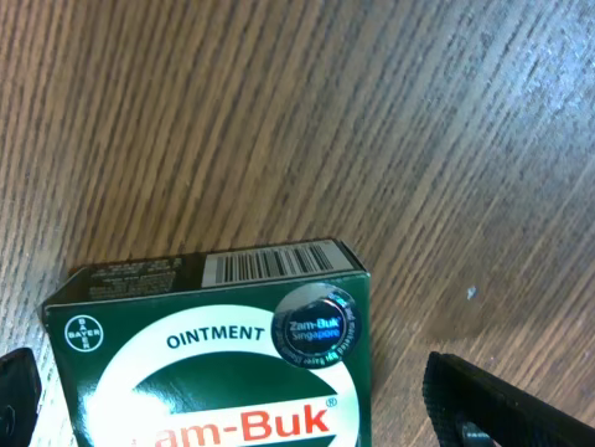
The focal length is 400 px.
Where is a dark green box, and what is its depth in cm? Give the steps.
Location: (211, 343)
Edges: (51, 343), (368, 343)
Size in the image = 368 - 51 = 317 px
Physical size ≈ 6.4 cm
Depth = focal length · physical size / size in the image = 400 · 6.4 / 317 = 8.1 cm
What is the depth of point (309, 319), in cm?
8.0
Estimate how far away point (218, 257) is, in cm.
9.8
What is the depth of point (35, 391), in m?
0.09
